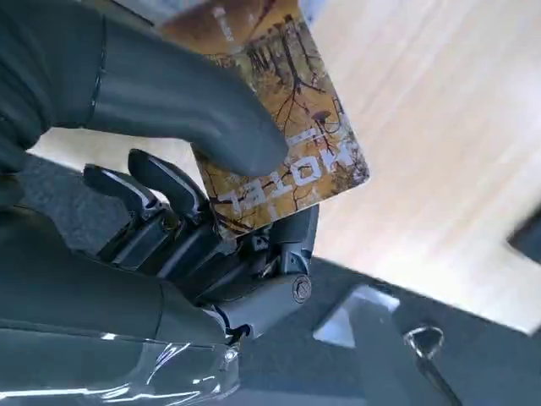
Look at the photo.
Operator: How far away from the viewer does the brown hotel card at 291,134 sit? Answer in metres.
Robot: I'd say 0.116 metres.
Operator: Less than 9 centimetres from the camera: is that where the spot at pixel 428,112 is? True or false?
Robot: False
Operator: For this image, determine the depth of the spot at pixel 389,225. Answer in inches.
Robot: It's 10.8 inches away.
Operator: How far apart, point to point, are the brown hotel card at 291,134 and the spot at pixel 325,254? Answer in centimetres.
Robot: 16.9 centimetres or so.
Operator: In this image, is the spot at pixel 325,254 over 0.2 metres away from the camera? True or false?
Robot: True
